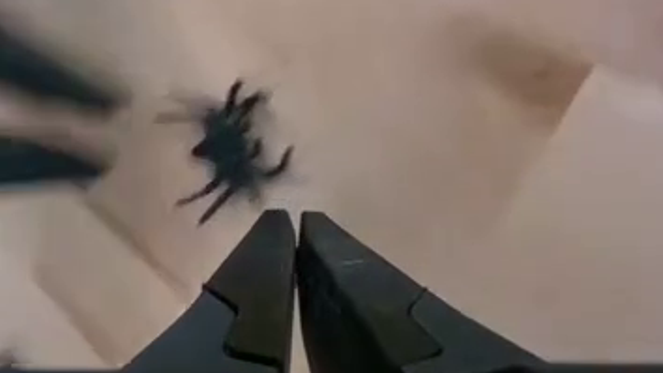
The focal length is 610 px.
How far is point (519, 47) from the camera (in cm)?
8.7
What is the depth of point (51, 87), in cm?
11.7
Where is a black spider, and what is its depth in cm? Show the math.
Position in the image: (227, 147)
Endpoints: (203, 103), (241, 191)
Apparent size = √((241 - 203)² + (191 - 103)²) = 96 px
Physical size ≈ 2.0 cm
Distance = focal length × physical size / apparent size = 610 × 2.0 / 96 = 12.7 cm
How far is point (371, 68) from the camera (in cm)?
10.3
